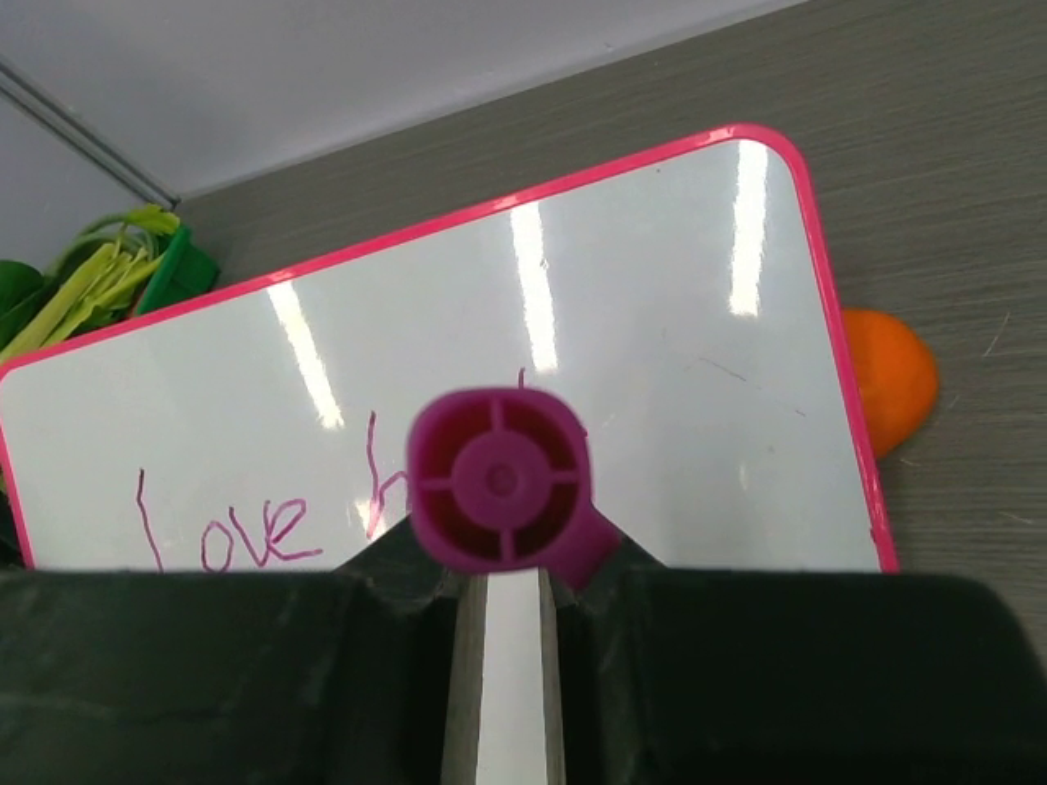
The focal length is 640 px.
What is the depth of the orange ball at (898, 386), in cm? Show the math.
True size ≈ 5.8 cm
Edge pixels: (882, 313), (910, 434)
Size in the image = √((910 - 882)² + (434 - 313)²) = 124 px
Distance = focal length × true size / size in the image = 640 × 5.8 / 124 = 29.9 cm
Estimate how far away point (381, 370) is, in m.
0.280
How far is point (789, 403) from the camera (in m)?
0.235
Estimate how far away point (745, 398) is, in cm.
23.9
